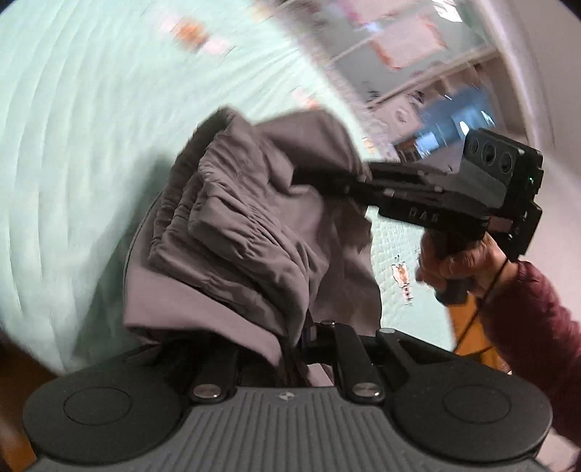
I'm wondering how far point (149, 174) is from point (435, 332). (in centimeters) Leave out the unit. 75.7
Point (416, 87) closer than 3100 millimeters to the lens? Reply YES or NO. YES
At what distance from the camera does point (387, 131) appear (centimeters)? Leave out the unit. 239.8
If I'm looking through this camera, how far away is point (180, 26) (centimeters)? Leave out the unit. 23.1
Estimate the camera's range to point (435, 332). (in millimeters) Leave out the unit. 640
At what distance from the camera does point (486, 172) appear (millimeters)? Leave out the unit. 176
